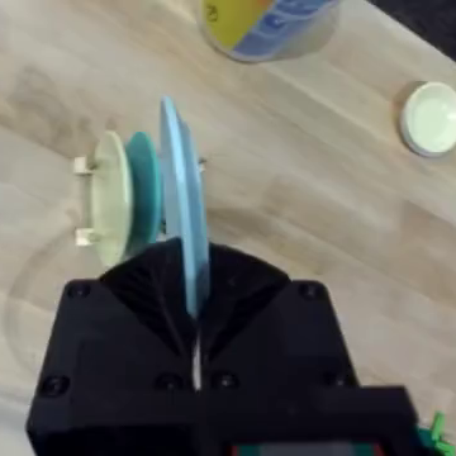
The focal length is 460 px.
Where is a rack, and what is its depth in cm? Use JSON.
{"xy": [85, 167], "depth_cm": 43.4}
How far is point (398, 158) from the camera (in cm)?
54.0
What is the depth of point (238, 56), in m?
0.47
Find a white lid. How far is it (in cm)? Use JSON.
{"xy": [433, 117], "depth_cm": 53.2}
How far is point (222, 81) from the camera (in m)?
0.48
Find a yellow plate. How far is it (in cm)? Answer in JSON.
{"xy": [113, 202], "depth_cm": 38.6}
